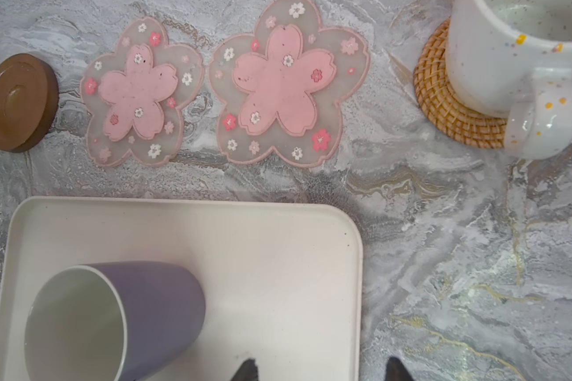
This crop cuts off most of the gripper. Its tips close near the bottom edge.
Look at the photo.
the lavender mug side-to-side offset from the fingertips: 5 inches left
depth reading for the rattan coaster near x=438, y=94: 9 inches
hand-cam up/down offset from the gripper axis to the rattan coaster: 2 inches up
required lateral move for the rattan coaster: right
